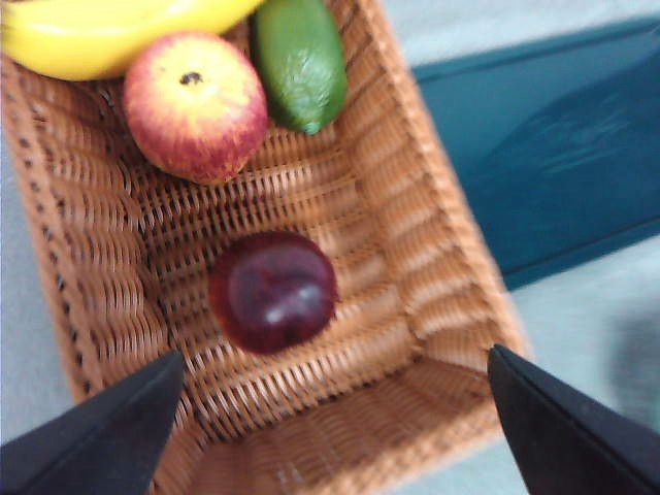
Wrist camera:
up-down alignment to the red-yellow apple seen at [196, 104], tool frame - up by 57 millimeters
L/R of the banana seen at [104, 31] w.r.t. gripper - left
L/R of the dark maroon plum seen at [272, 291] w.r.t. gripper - left
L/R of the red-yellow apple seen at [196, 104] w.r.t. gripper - left
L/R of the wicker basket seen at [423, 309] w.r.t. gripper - right
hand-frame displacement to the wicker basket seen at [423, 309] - right by 47 millimeters, down by 54 millimeters, forward by 130 millimeters
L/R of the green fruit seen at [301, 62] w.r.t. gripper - left
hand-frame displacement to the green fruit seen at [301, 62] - left by 20 millimeters, up by 76 millimeters, forward by 159 millimeters
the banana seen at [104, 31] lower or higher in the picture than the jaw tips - higher
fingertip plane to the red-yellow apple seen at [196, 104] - 119 millimeters
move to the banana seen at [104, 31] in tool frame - left by 112 millimeters, up by 89 millimeters, forward by 141 millimeters
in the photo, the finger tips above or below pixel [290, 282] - below
